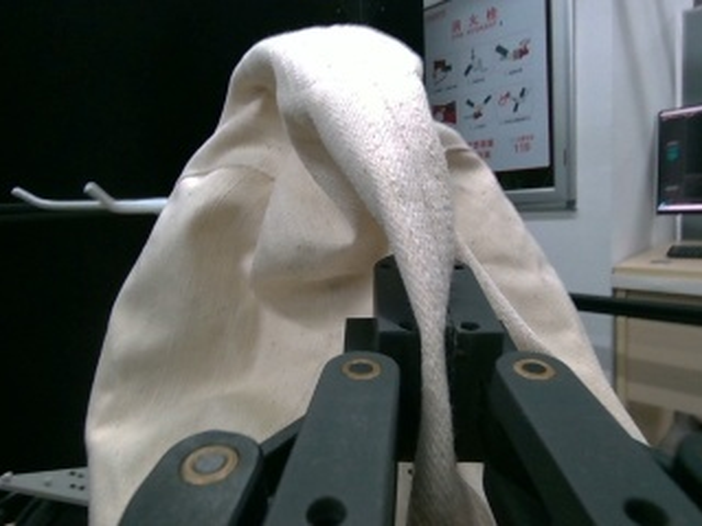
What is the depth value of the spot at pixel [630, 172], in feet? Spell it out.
Five feet.

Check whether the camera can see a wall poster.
Yes.

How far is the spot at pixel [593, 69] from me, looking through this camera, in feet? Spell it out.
Four feet.

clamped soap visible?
No.

